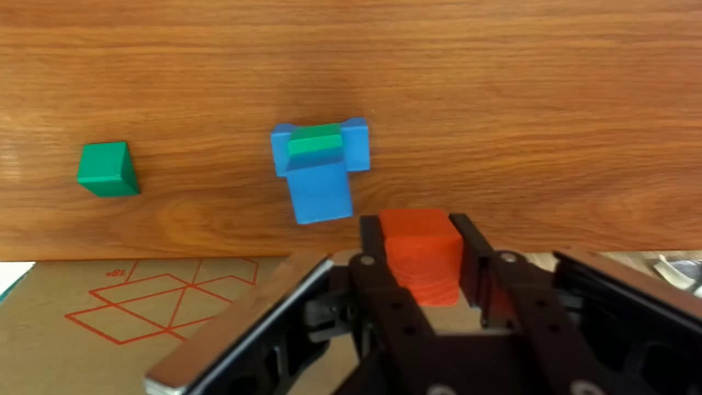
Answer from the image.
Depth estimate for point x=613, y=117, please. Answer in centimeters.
27.6cm.
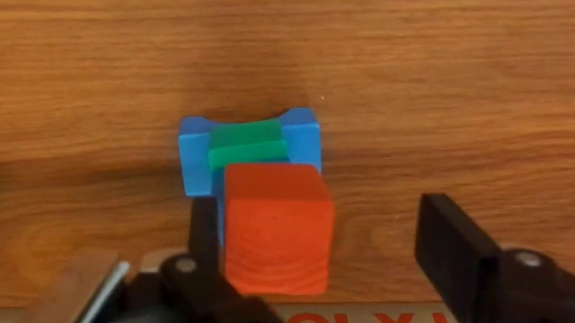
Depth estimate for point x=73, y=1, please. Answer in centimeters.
24.5cm.
